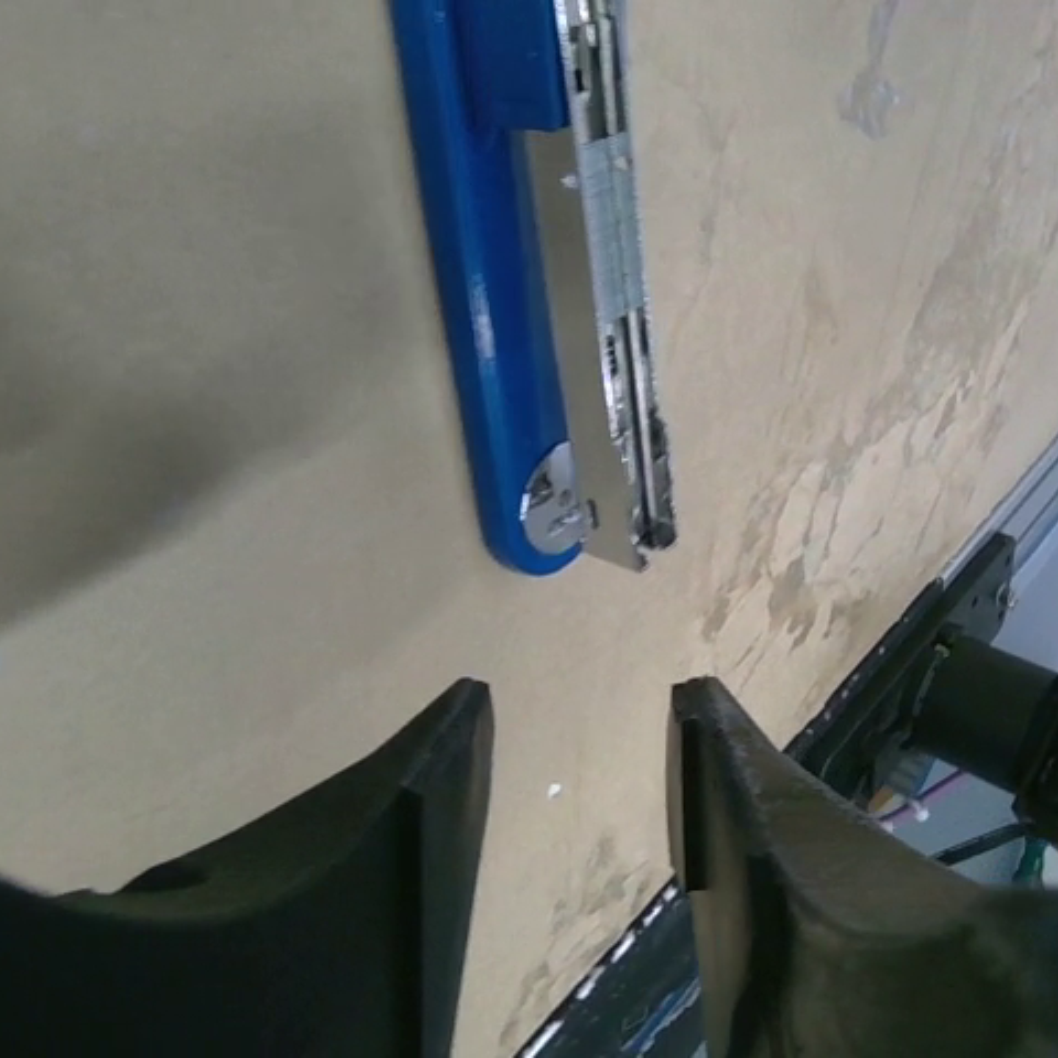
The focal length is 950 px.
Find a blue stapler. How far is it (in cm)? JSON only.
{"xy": [508, 60], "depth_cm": 15.7}
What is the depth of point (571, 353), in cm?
19.2
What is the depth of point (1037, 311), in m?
0.470
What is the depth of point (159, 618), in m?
0.166
